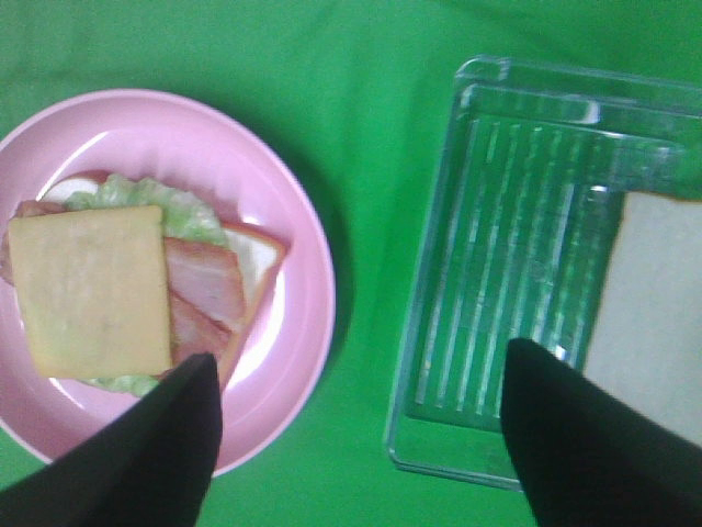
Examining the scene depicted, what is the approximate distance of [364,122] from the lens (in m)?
0.30

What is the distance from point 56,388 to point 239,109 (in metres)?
0.19

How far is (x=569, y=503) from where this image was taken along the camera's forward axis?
3.49 inches

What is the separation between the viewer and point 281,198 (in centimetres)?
29.4

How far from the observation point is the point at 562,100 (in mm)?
290

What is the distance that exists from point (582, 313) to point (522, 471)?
21.3 centimetres

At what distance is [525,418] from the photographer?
0.342 feet

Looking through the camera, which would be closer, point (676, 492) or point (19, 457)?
point (676, 492)

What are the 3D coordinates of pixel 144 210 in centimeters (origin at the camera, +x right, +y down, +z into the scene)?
(-10.7, -1.7, 28.5)

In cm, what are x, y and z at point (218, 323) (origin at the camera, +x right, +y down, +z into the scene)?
(-6.7, 4.1, 28.2)

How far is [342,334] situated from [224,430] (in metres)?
0.09

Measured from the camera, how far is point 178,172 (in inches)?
11.87

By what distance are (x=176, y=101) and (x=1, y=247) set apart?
12.9 centimetres

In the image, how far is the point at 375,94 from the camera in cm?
29.7

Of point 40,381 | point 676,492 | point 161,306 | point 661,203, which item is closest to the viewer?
point 676,492

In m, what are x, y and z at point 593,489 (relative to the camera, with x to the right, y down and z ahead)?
(0.035, 0.035, 0.080)

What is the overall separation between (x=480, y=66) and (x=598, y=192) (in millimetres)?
97

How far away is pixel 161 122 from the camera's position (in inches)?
11.54

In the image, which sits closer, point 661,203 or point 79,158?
point 661,203

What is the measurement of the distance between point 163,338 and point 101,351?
0.04 m

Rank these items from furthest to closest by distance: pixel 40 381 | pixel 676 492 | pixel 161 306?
pixel 40 381
pixel 161 306
pixel 676 492

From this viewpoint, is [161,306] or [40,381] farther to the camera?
[40,381]

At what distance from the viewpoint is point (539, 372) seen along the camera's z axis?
101 mm
